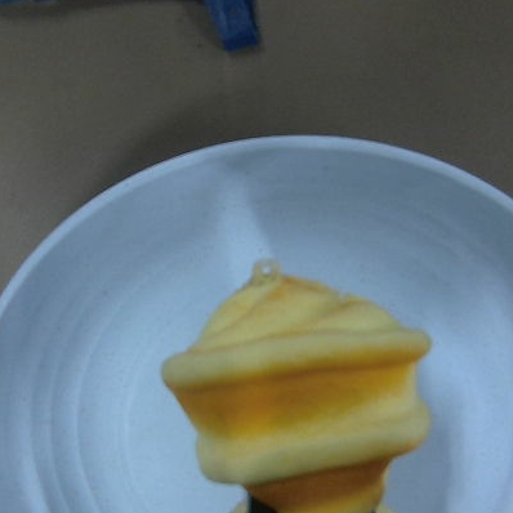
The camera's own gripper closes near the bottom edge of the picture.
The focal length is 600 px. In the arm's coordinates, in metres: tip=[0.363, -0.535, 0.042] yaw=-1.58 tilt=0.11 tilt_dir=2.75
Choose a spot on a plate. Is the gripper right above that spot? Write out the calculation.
Plate: pixel (80, 472)
Where the gripper would land: (300, 433)
Offset right in the picture ≈ -0.072 m
Offset up in the picture ≈ -0.009 m
Picture right, in the arm's axes = (cos(yaw), sin(yaw)) = (cos(-1.58), sin(-1.58)) = (-0.009, -1.000)
Picture up, in the arm's axes = (-sin(yaw), cos(yaw)) = (1.000, -0.009)
Move = offset right · picture right + offset up · picture up = -0.072 · (-0.009, -1.000) + (-0.009) · (1.000, -0.009) = (-0.008, 0.072) m
Target = tip + move = (0.363, -0.535) + (-0.008, 0.072) = (0.355, -0.463) m
Length of the move = √((-0.008)² + 0.072²) = 0.072 m
Lined up (within 0.02 m)? 0.072 ≥ 0.02, so no
